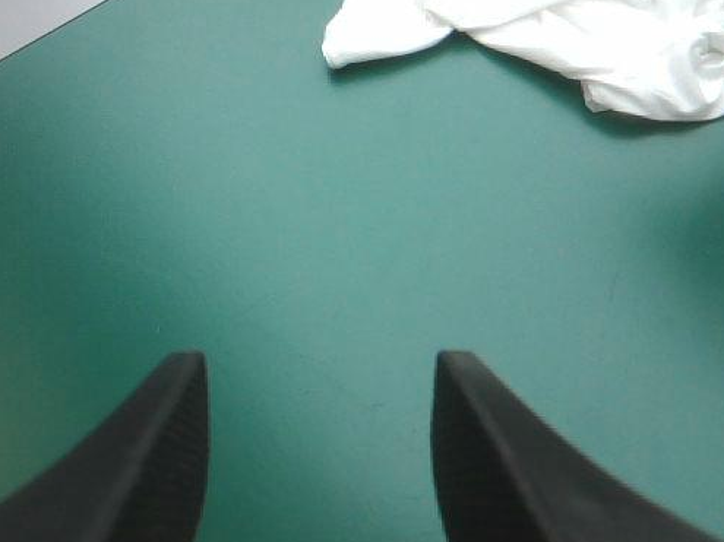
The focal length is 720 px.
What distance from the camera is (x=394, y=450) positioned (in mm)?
439

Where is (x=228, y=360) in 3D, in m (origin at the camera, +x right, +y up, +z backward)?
(-0.086, -0.058, -0.471)

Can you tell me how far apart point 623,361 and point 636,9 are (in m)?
0.268

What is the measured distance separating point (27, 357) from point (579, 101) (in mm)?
422

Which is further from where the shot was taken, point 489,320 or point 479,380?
point 489,320

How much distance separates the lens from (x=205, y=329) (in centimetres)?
48.0

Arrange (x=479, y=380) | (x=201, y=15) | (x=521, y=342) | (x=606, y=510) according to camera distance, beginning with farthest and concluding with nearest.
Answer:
1. (x=201, y=15)
2. (x=521, y=342)
3. (x=479, y=380)
4. (x=606, y=510)

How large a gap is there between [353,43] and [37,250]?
0.923 feet

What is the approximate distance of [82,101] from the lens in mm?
563

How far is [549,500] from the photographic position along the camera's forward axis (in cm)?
7.8

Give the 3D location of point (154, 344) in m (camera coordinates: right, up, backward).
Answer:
(-0.138, -0.049, -0.480)

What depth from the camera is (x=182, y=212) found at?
1.693 feet

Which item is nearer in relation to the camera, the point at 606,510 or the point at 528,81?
the point at 606,510

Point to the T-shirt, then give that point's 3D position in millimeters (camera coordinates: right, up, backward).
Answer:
(587, 0), at (169, 204, -545)

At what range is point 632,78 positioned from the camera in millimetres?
508

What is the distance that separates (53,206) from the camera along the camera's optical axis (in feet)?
1.732

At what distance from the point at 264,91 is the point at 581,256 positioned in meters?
0.263

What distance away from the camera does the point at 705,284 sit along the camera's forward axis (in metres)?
0.463
